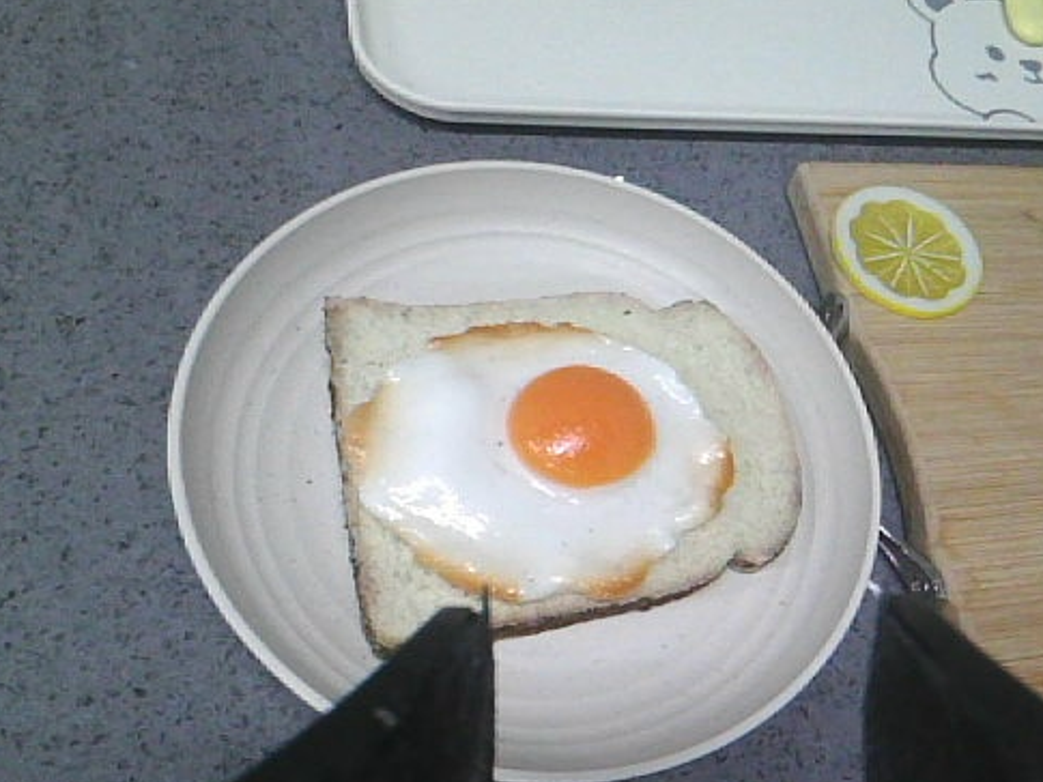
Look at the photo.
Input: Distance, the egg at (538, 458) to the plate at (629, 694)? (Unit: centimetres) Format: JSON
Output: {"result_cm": 7}
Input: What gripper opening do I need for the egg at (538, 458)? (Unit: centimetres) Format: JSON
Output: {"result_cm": 9}
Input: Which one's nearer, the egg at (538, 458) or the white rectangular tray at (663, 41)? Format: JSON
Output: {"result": "egg"}
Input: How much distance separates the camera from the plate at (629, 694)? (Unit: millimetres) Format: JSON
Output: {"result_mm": 287}
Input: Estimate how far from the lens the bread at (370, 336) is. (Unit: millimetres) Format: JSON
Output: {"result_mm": 303}
